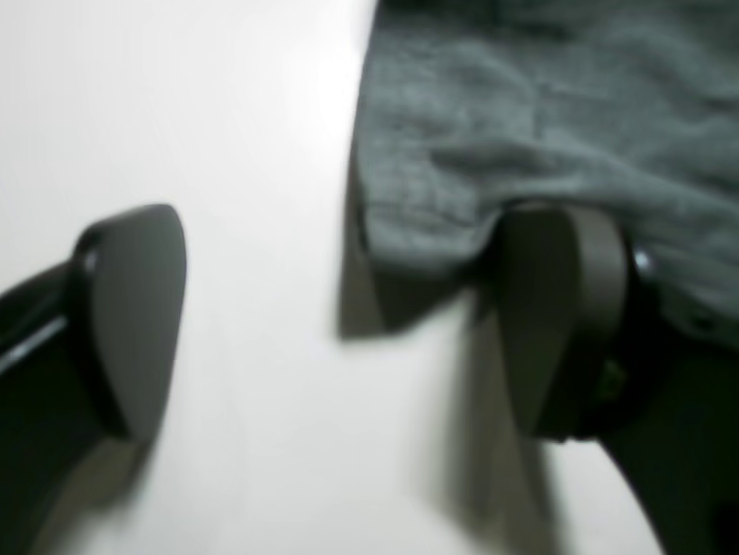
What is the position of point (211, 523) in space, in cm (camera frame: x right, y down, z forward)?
(-2.8, 4.3, 9.8)

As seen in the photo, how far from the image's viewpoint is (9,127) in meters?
0.108

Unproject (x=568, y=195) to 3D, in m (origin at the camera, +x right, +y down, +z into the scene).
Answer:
(0.037, -0.015, 0.107)

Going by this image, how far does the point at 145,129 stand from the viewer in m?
0.110

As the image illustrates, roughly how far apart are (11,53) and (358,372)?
0.094 metres

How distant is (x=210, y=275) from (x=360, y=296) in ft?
0.094

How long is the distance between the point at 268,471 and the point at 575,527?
5.7cm

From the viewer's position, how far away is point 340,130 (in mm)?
114

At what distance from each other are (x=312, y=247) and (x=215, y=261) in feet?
0.062

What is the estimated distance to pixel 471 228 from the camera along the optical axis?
0.332 ft

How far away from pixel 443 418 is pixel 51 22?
0.112 metres

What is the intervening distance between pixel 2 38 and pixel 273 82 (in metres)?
0.055

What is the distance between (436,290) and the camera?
109 mm

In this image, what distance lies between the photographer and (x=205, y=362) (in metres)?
0.104

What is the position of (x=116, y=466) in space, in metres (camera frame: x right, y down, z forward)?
(-0.045, 0.034, 0.099)

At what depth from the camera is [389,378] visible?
0.348 feet

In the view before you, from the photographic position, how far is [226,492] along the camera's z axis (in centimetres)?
9.9

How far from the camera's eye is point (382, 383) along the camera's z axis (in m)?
0.106
